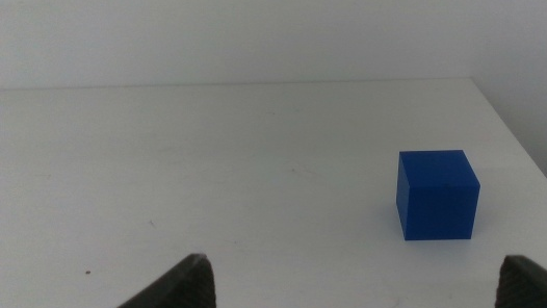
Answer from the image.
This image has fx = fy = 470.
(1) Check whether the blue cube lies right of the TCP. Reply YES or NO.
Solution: YES
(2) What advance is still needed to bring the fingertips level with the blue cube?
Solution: Around 21.6 centimetres forward.
